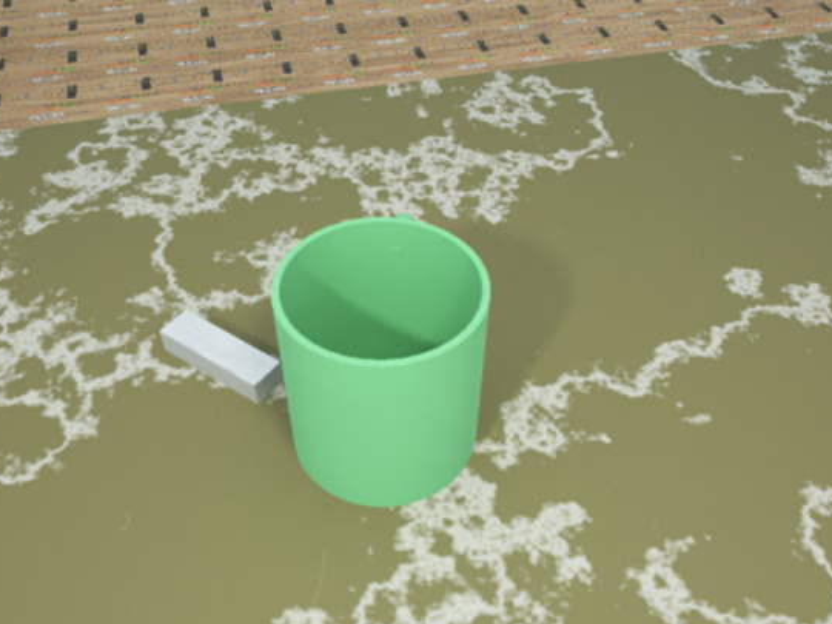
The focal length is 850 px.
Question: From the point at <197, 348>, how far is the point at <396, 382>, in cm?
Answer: 15.0 cm

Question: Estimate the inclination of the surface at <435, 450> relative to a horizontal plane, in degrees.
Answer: 90 degrees

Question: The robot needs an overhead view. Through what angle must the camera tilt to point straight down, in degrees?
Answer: 46 degrees

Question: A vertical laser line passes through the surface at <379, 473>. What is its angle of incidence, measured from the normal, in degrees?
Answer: 90 degrees

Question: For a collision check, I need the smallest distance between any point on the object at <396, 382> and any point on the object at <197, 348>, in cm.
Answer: 1.8 cm

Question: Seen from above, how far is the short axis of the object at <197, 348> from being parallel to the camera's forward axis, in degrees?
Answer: 35 degrees

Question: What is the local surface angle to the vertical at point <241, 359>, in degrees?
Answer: 90 degrees

